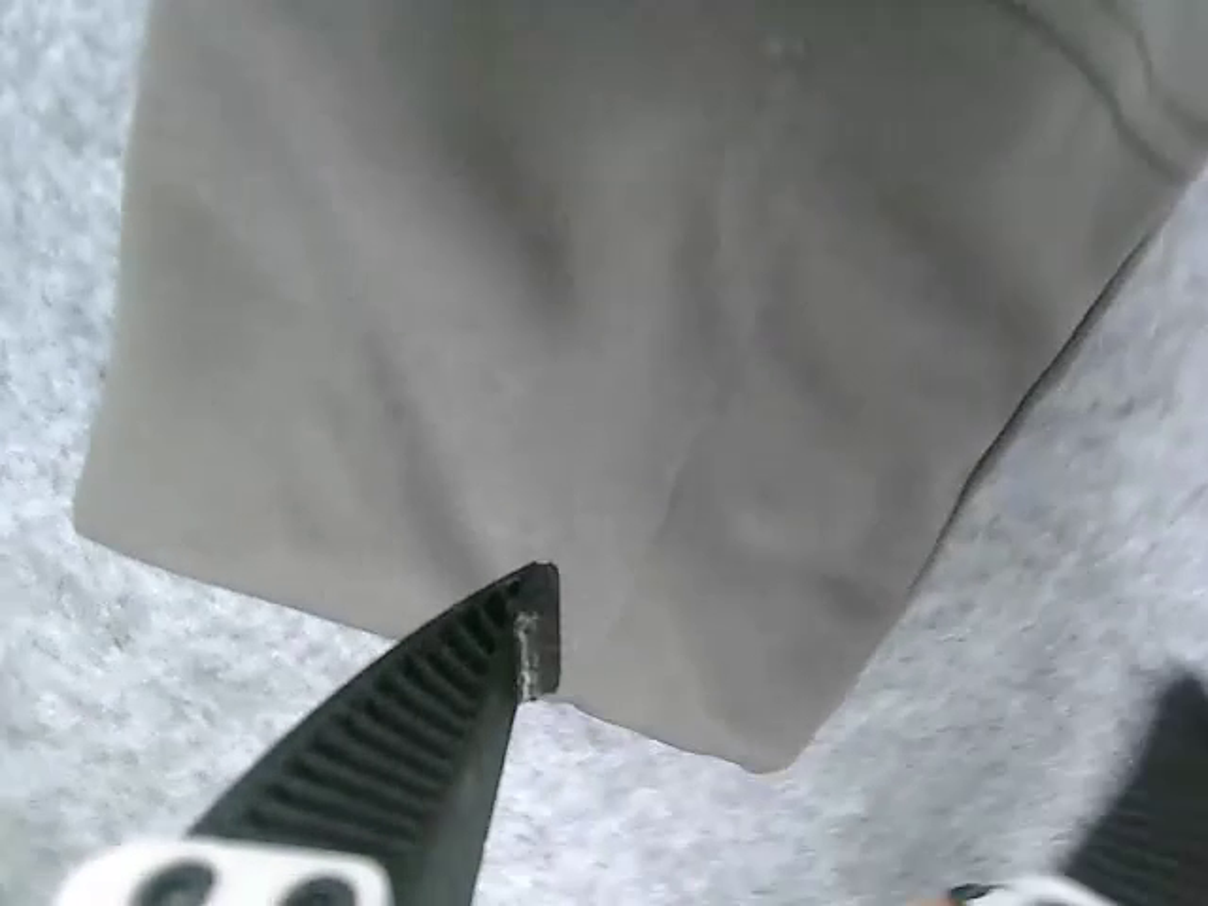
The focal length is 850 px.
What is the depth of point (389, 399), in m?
0.172
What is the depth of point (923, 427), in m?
0.176
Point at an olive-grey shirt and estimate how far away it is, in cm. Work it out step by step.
Location: (604, 304)
Opposite edges: (108, 385), (1029, 385)
Apparent size = 1029 - 108 = 921 px
True size ≈ 18.4 cm
Distance from the camera = focal length × true size / apparent size = 850 × 18.4 / 921 = 17.0 cm
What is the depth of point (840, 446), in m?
0.178
